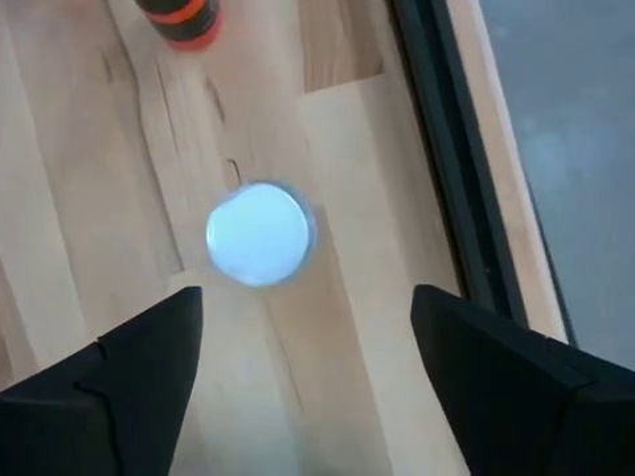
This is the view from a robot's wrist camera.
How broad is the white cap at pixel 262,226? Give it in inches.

about 1.1in

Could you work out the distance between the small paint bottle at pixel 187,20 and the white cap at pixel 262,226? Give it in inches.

about 4.6in

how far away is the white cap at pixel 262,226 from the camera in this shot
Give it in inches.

about 4.4in

